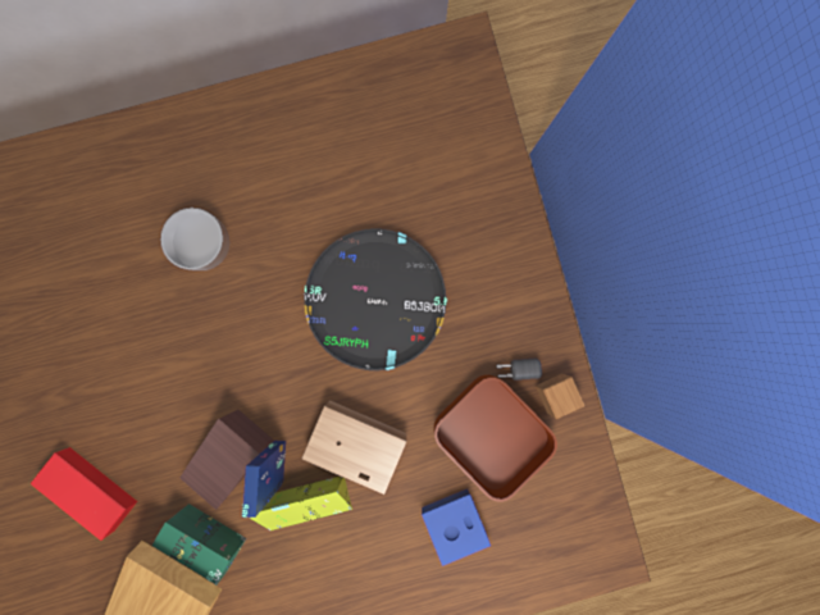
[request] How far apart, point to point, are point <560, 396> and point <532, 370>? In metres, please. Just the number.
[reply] 0.05
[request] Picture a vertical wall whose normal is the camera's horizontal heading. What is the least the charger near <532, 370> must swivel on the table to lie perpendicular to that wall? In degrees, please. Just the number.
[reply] 87
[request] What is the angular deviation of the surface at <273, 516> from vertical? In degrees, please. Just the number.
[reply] 37
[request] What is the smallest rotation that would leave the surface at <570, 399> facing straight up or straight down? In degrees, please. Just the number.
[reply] 0
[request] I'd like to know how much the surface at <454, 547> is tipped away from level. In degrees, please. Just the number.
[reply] 1
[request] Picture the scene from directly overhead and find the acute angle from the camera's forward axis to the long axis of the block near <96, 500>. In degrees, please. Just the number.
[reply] 50
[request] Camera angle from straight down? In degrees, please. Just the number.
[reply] 2
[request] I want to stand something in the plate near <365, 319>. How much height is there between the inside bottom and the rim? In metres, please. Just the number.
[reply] 0.01
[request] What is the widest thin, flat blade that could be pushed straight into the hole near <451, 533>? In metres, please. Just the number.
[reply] 0.02
